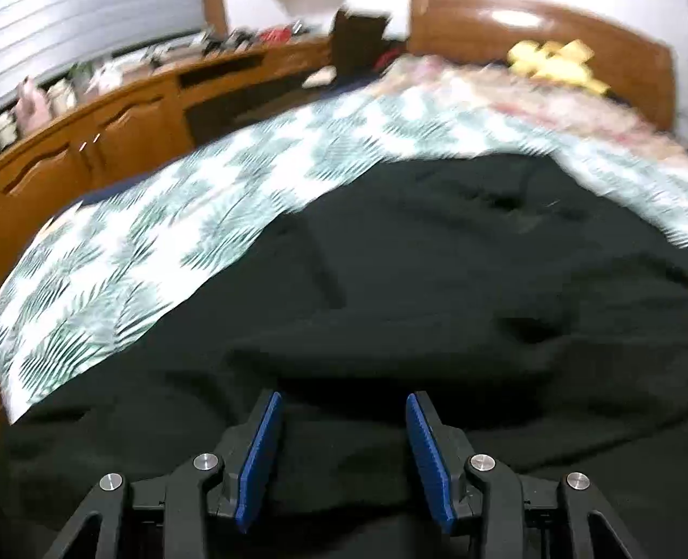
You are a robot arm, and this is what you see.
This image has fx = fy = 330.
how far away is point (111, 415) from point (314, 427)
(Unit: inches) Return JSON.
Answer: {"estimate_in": 4.0}
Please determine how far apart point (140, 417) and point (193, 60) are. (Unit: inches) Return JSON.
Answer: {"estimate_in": 67.1}
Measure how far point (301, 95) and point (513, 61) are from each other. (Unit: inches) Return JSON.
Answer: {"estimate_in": 38.1}
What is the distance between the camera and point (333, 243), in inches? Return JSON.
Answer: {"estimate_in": 10.1}
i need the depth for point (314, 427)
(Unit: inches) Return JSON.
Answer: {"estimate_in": 4.7}
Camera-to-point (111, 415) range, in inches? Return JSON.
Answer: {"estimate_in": 4.8}
